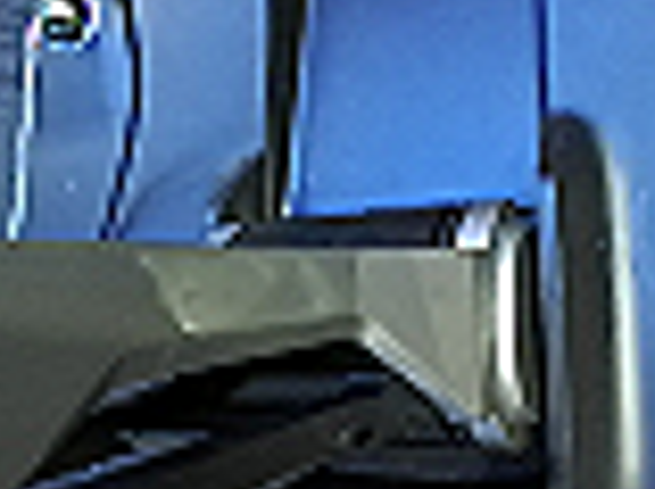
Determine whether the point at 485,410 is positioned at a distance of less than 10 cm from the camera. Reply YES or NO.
NO
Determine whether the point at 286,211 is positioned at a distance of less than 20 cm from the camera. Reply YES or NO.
NO
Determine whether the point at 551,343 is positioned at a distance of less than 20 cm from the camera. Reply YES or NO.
NO
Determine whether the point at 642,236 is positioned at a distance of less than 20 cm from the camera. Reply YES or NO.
NO
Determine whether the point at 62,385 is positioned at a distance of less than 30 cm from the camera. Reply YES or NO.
YES
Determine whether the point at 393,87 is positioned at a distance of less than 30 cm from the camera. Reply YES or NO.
NO
